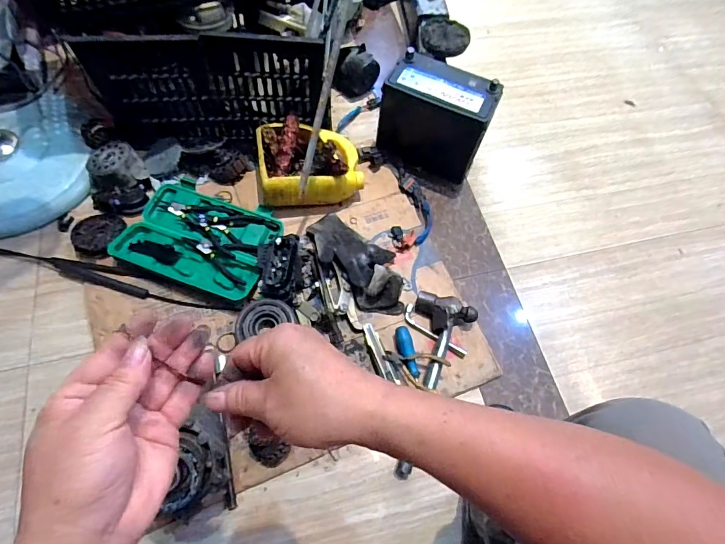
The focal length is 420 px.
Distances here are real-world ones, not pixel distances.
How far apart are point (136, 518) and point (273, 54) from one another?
0.823 metres

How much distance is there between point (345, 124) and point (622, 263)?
0.736 m

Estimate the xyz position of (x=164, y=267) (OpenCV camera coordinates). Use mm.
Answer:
(-394, -9, 833)

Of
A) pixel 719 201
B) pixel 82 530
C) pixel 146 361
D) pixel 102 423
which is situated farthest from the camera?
pixel 719 201

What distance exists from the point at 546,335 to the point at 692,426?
22.04 inches

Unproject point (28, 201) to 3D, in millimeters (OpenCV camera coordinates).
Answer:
(-704, -148, 880)

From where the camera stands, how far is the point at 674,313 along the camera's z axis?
897 mm

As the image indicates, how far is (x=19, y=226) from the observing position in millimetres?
875

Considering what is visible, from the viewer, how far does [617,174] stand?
1.050 metres

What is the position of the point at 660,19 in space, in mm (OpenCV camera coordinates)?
(917, -778, 1286)

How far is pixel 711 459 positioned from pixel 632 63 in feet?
4.102

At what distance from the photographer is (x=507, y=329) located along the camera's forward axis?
0.855 m

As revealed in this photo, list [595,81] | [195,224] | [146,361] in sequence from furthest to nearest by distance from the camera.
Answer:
[595,81] → [195,224] → [146,361]

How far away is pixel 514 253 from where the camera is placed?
36.63 inches

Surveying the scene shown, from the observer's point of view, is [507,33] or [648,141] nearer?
[648,141]

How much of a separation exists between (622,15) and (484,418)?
1.640m

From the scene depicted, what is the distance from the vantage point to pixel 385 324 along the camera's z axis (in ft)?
2.696

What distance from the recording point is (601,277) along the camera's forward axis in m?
0.936

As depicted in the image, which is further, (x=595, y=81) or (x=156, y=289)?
(x=595, y=81)

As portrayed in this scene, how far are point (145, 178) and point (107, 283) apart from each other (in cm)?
25.4

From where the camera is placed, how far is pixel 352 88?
3.549 feet

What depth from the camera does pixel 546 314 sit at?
880 millimetres

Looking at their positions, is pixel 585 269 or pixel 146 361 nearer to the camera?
pixel 146 361
